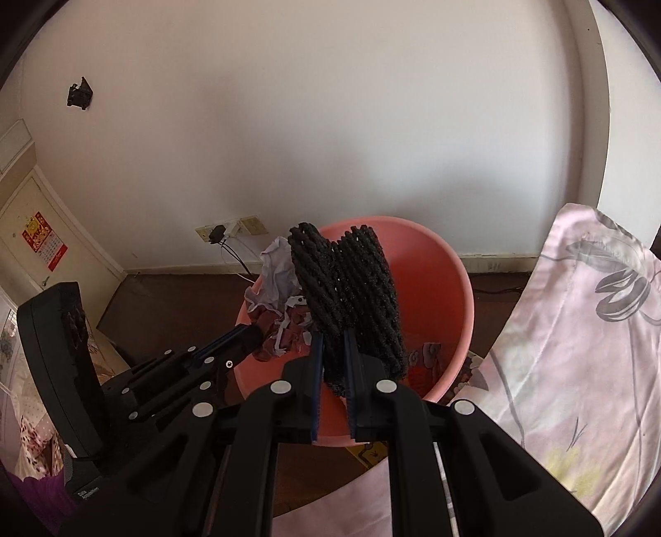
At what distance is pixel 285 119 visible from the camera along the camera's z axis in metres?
0.527

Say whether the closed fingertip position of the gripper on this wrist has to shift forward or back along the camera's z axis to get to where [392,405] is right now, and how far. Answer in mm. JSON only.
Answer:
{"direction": "back", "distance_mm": 59}

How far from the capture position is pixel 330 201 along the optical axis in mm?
709

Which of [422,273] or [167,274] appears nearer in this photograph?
[422,273]

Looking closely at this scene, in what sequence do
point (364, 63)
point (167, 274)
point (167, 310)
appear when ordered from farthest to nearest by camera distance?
point (167, 274), point (167, 310), point (364, 63)

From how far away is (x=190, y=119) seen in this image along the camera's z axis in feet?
1.882

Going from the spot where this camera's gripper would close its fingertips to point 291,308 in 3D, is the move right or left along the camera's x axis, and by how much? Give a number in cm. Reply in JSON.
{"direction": "left", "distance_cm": 2.8}

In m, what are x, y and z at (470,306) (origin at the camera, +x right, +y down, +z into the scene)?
(0.097, 0.024, 0.158)

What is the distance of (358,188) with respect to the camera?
0.640 m

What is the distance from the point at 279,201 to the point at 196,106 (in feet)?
1.331

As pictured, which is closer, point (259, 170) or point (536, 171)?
point (536, 171)

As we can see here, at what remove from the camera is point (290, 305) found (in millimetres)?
175

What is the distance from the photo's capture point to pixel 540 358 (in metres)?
0.133

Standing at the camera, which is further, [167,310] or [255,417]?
[167,310]

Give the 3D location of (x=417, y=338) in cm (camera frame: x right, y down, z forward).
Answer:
(12.1, 9.2, 33.2)

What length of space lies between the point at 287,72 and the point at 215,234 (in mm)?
680

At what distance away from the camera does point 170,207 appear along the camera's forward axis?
0.975m

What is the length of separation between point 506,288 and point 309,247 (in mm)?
790

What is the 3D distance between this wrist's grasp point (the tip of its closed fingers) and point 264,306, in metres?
0.071

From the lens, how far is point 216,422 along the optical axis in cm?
6.2

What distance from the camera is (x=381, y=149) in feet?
1.724

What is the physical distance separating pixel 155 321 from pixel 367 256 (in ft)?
5.835

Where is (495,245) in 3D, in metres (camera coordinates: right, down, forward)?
(0.473, -0.077, 0.621)

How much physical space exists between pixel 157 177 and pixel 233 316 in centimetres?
71.4

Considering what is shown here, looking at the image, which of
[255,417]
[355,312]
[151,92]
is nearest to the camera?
[255,417]

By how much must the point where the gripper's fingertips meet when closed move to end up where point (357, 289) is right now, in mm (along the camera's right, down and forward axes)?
(13, -27, 6)

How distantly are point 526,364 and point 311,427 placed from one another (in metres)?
0.167
